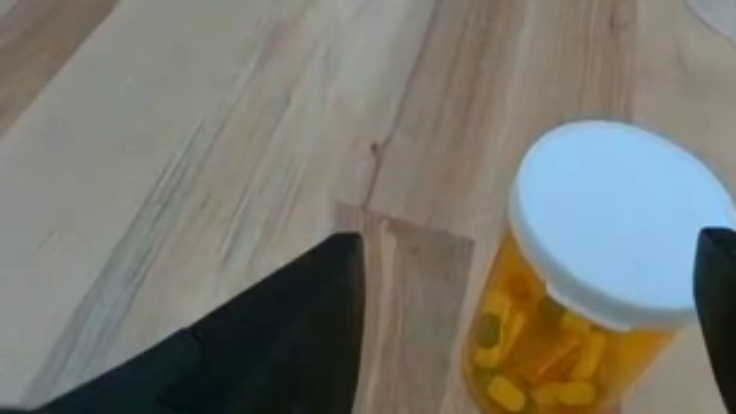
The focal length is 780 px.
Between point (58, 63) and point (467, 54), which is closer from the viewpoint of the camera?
point (58, 63)

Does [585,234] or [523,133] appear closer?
[585,234]

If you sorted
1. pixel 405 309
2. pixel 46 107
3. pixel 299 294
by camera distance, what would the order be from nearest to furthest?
pixel 299 294 < pixel 405 309 < pixel 46 107

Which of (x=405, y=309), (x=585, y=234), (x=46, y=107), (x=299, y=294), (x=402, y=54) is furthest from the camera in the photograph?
(x=402, y=54)

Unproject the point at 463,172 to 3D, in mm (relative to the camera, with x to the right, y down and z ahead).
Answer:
(30, -11, 241)

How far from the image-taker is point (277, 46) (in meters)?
0.26

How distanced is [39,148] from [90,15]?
0.190 feet

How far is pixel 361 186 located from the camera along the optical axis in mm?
233

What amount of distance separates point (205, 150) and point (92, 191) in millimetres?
32

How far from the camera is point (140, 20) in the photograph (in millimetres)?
264

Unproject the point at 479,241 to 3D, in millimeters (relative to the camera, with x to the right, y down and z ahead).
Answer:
(33, 10, 225)

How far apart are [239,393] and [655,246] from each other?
0.329 ft

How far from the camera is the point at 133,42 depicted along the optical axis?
0.844 ft

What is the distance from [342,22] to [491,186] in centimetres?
8.4

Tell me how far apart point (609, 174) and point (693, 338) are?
0.279ft

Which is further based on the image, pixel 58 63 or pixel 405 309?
pixel 58 63

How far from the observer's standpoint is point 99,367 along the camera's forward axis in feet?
0.63

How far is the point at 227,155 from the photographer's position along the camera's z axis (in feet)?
0.77

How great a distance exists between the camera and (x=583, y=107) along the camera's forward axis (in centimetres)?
26.4

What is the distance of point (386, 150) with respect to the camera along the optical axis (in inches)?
9.54

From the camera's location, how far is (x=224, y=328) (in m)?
0.08

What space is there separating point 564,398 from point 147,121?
0.14 m

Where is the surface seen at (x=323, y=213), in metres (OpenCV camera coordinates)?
(-0.012, 0.001, 0.225)
